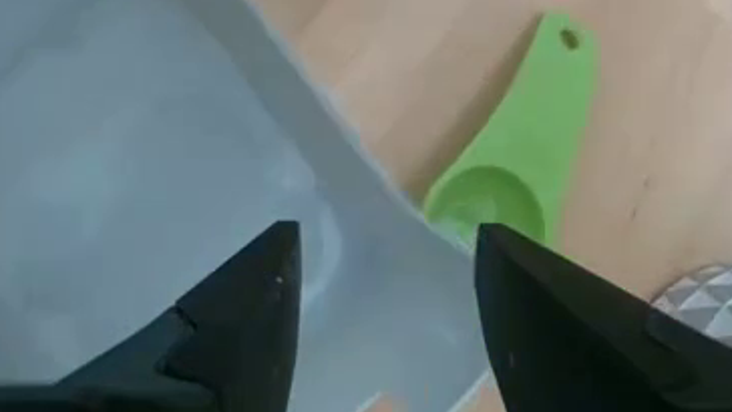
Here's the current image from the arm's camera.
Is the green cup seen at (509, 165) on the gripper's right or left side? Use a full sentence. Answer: To center on the green cup seen at (509, 165), the arm must translate right.
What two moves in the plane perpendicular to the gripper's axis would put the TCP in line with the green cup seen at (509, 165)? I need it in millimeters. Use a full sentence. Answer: The in-plane displacement from the gripper axis to the green cup seen at (509, 165) amounts to 56 millimetres to the right and 40 millimetres down.
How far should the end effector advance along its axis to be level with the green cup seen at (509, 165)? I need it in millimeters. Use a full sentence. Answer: Measured along the approach axis, the fingertips are short of the green cup seen at (509, 165) by 124 millimetres.
